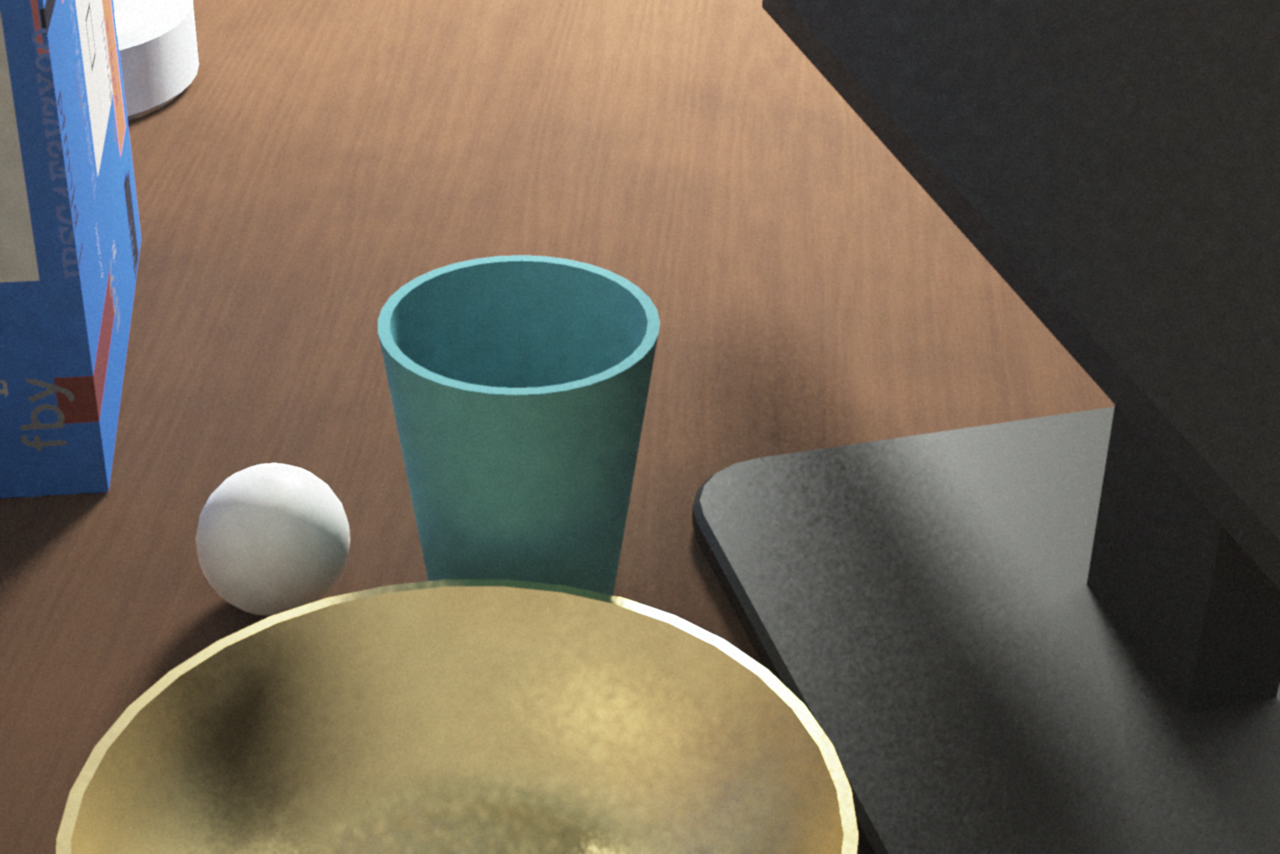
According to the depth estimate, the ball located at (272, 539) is 55.6 centimetres from the camera.
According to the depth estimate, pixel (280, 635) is 52.1 centimetres from the camera.
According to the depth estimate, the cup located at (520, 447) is 52.8 centimetres from the camera.
